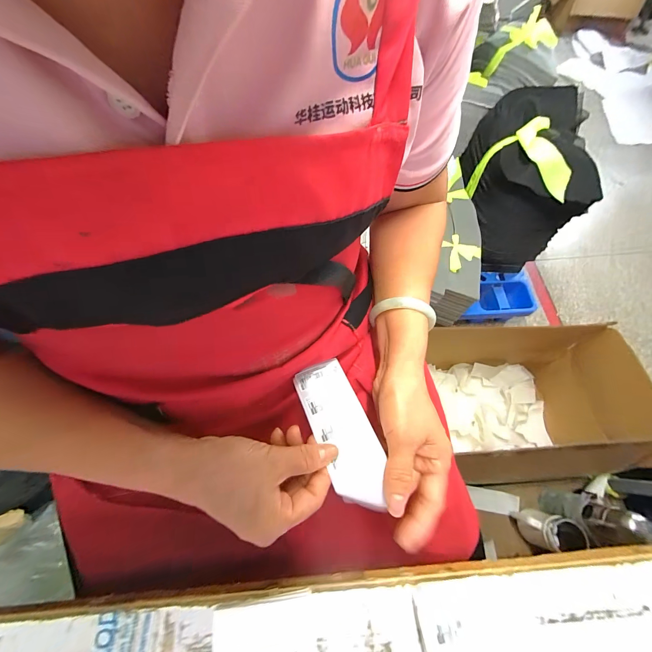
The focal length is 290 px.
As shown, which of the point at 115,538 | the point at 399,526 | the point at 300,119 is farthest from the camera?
the point at 115,538

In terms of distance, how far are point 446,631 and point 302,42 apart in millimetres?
380

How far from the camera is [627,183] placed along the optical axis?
1443 mm

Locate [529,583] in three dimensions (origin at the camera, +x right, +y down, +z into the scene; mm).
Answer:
(173, 219, 245)

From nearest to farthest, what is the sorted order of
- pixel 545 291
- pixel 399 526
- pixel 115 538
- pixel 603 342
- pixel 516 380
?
1. pixel 399 526
2. pixel 115 538
3. pixel 603 342
4. pixel 516 380
5. pixel 545 291

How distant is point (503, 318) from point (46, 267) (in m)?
1.299

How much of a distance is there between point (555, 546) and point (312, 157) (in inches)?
34.24

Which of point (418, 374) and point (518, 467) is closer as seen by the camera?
point (418, 374)

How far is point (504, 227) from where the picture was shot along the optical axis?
35.43 inches

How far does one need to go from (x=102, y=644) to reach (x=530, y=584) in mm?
352

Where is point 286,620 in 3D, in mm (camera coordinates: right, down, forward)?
(-32, 238, 232)

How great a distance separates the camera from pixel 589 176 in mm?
759

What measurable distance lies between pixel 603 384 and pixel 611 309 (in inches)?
24.86

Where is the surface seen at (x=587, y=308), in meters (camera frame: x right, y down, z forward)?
(1.057, -0.071, 1.160)

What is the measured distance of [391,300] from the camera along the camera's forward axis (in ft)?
0.984

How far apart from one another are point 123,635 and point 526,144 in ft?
3.727

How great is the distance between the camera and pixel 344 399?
0.277m

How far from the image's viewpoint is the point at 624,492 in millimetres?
729

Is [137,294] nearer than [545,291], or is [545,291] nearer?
[137,294]

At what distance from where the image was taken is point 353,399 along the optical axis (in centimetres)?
27.8

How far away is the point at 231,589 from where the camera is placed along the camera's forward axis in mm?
249

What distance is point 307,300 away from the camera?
259 mm

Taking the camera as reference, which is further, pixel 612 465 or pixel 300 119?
pixel 612 465
